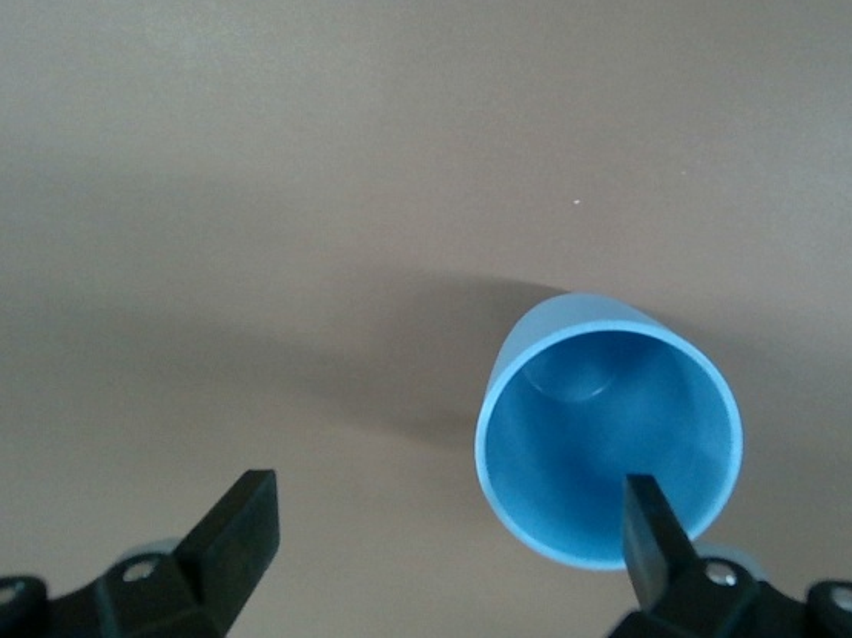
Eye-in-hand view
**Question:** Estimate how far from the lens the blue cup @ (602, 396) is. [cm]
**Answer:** 27.4 centimeters

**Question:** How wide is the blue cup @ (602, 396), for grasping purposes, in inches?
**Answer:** 3.1 inches

